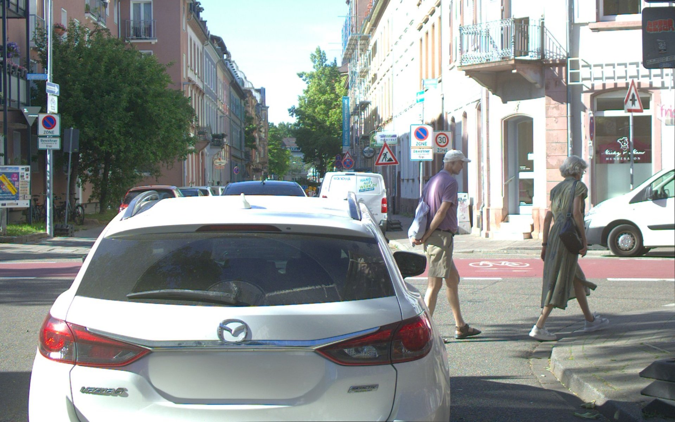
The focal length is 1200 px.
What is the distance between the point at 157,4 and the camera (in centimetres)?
6838

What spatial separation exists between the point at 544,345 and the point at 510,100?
19289mm

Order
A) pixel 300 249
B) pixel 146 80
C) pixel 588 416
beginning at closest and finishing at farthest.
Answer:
pixel 300 249, pixel 588 416, pixel 146 80

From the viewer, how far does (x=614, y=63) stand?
92.1 feet

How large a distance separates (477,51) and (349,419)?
30.2 meters

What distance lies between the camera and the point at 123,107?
4130 cm

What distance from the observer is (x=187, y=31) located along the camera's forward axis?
68.0 meters

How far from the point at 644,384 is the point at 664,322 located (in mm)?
4123

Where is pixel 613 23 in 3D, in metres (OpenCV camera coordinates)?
(6.47, -4.22, 28.02)

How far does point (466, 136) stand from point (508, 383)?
91.6ft

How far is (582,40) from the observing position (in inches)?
1113

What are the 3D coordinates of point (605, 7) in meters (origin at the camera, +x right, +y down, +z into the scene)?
(6.31, -4.60, 28.10)

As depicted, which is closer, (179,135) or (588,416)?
(588,416)

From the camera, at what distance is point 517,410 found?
8.24m

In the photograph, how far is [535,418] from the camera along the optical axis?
790 cm

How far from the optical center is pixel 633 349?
10.4 m

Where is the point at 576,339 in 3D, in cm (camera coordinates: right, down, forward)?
(229, 125, 1142)

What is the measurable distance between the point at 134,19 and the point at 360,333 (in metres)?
65.3

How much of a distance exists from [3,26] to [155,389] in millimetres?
37129

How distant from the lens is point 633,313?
13651mm

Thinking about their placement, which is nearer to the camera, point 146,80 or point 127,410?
point 127,410

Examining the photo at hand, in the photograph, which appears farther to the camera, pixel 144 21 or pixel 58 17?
pixel 144 21

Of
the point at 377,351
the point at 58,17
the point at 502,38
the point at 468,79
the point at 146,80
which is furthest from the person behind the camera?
the point at 58,17
